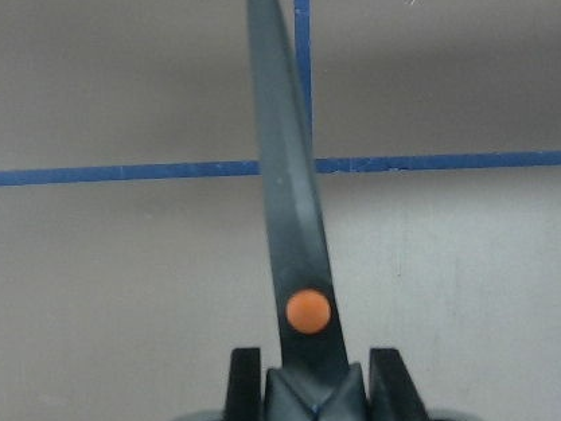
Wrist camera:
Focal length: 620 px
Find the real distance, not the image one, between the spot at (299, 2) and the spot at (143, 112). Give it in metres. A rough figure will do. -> 0.12m
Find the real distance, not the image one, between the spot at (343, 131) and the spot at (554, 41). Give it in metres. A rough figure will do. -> 0.15m
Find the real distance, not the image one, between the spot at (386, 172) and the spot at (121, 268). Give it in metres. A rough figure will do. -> 0.19m
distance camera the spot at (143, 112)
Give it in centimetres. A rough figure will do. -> 40cm
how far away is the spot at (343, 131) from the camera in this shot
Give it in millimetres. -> 412mm
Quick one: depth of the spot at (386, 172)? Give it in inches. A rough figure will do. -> 16in
